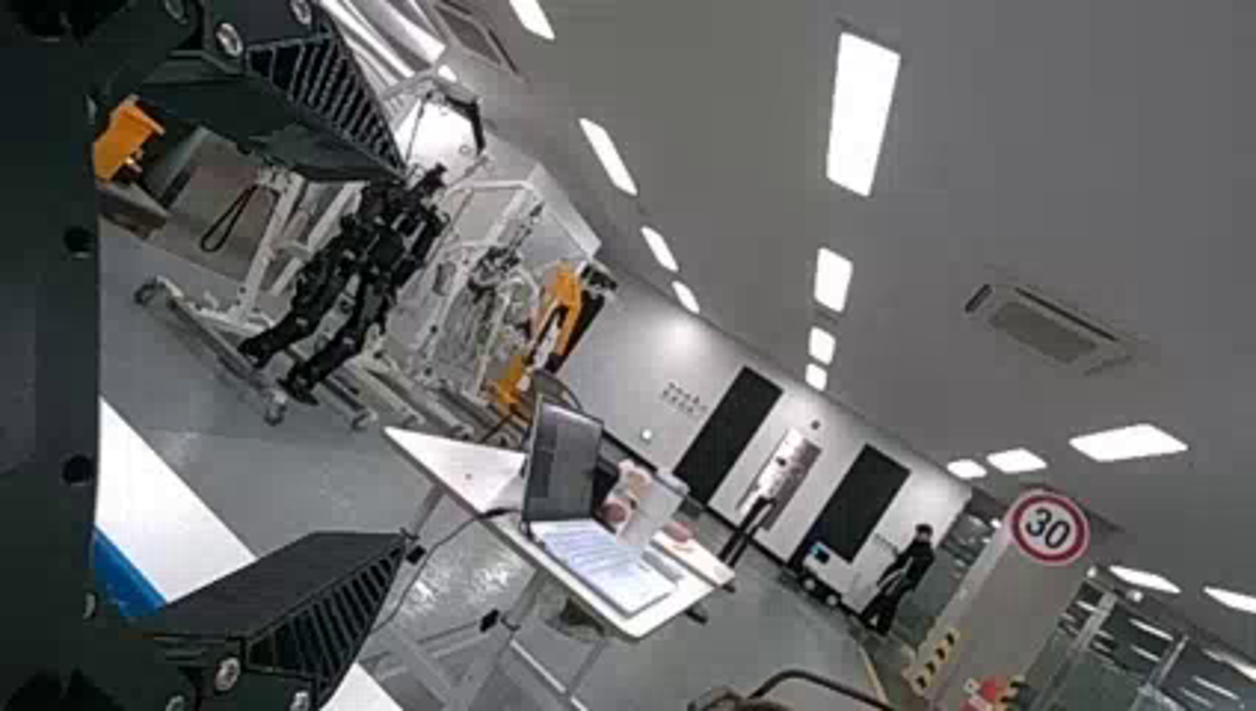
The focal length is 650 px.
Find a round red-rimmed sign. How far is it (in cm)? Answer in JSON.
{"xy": [1050, 519], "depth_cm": 414.7}
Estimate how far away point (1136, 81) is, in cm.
209.6
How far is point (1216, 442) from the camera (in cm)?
386.6
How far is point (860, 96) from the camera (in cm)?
286.7
